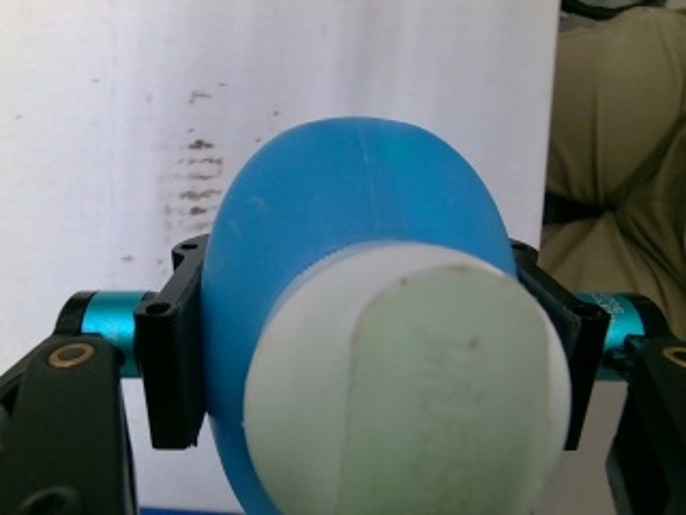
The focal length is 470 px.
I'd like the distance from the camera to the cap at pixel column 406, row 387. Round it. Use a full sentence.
The depth of the cap at pixel column 406, row 387 is 6 centimeters.
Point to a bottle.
column 359, row 204
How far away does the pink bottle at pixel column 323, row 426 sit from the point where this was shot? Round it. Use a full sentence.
The camera can't see the pink bottle from here.
